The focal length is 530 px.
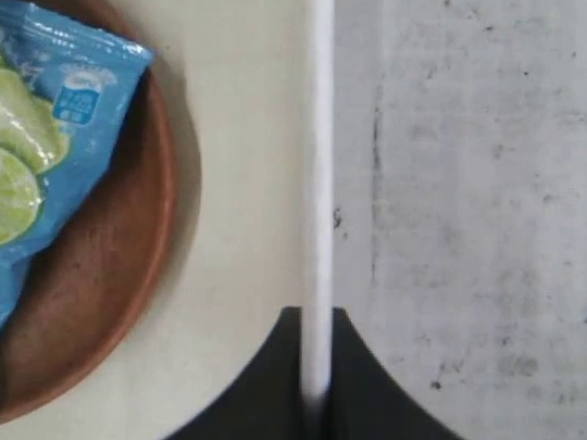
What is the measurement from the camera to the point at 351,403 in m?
0.078

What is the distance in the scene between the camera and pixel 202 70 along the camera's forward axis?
0.551ft

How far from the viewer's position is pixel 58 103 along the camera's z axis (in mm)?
129

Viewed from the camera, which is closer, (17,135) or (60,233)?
(17,135)

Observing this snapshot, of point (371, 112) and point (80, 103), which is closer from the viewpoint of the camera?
point (80, 103)

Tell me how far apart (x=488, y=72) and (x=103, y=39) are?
0.359ft

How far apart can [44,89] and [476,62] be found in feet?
0.392

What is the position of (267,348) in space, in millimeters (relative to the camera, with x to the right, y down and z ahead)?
(-5, 23, 96)

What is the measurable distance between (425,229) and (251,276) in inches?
2.22

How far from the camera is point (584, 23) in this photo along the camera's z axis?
15.9cm

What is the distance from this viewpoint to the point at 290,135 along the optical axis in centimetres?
16.8

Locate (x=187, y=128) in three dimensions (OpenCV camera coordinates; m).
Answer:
(-0.033, -0.029, 0.168)

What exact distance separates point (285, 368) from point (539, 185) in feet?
0.366

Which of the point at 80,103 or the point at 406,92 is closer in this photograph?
the point at 80,103

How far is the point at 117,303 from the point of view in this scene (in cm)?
15.7

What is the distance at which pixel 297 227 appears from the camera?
17.0 cm

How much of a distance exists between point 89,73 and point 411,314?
113mm

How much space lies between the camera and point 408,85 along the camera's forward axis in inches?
6.34

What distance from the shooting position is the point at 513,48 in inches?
6.29

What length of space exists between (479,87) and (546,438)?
0.110 meters

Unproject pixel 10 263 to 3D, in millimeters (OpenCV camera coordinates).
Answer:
(-69, 11, 133)
